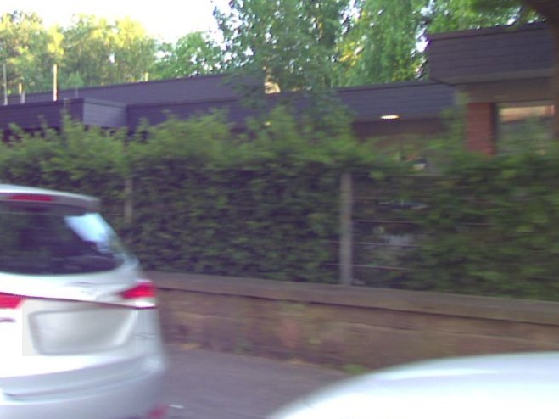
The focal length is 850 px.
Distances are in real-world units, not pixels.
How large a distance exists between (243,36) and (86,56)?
2093cm

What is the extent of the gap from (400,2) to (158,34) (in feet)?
103

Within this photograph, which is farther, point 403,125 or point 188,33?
point 188,33

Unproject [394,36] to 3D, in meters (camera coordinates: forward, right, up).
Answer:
(41.71, 5.16, 7.96)

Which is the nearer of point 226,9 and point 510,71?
point 510,71

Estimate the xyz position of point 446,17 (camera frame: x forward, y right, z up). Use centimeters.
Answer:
(4004, 718, 834)

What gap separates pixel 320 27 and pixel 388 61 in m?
14.3

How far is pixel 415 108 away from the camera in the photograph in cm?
1919

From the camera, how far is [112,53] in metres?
67.4

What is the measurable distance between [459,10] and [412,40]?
2529 millimetres

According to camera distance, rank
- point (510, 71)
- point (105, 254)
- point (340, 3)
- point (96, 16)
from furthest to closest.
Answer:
point (96, 16) > point (340, 3) > point (510, 71) > point (105, 254)

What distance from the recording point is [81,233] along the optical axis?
15.1ft

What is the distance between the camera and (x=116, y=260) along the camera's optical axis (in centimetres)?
410

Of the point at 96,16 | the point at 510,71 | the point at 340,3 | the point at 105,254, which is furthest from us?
the point at 96,16

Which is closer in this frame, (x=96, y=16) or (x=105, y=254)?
(x=105, y=254)

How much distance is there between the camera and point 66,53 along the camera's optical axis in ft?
227

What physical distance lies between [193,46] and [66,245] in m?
60.1

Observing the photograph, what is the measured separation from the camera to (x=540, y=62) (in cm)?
1326

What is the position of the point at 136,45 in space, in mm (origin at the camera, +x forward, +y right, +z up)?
(68407, -11563, 13115)

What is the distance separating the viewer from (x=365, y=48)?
42162mm

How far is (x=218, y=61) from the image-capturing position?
54.6 metres

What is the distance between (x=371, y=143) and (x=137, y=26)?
62.8m

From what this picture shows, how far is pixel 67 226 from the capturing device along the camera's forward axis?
3.97m
